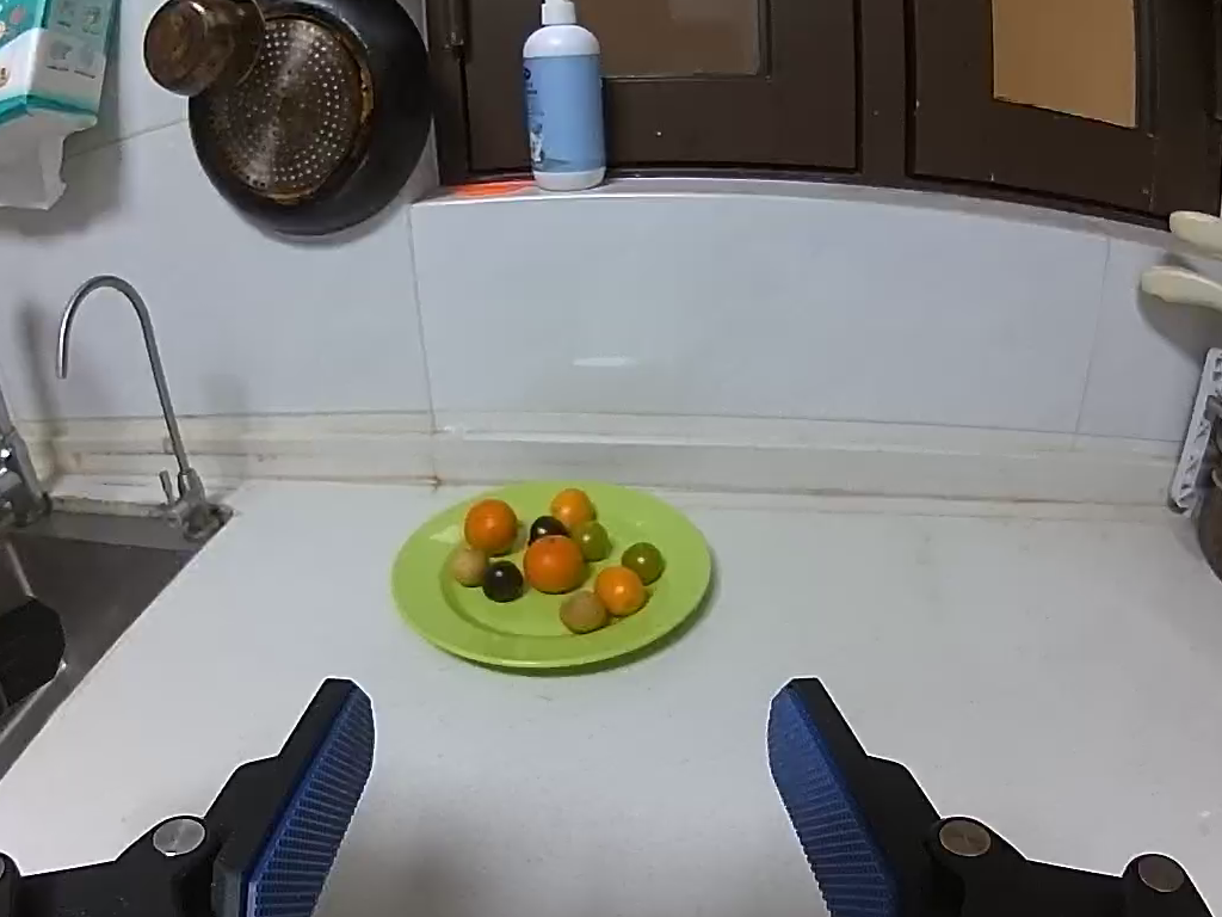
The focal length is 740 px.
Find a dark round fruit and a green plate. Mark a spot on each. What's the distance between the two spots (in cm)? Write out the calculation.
Dark round fruit: at (503, 583), depth ~ 47.8 cm
Green plate: at (523, 637), depth ~ 44.7 cm
Difference across the image ~ 3.3 cm
Depth difference = 47.8 - 44.7 = 3.1 cm
Straight-line distance = sqrt(difference across the image**2 + depth difference**2) = sqrt(3.3**2 + 3.1**2) = 4.5 cm
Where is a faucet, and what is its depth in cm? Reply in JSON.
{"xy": [185, 496], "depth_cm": 59.6}
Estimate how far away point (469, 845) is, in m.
0.32
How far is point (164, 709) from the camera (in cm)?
40.0
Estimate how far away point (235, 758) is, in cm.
36.7
